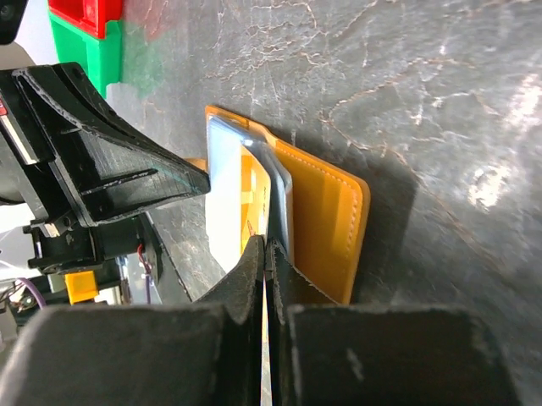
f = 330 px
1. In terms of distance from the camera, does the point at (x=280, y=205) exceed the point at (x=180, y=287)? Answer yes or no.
No
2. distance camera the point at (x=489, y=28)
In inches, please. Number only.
3.1
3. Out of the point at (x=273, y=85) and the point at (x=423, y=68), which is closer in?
point at (x=423, y=68)
